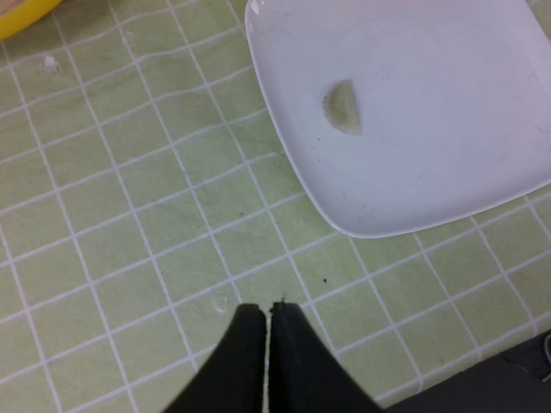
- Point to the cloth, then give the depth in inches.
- (60,218), 15.5 inches
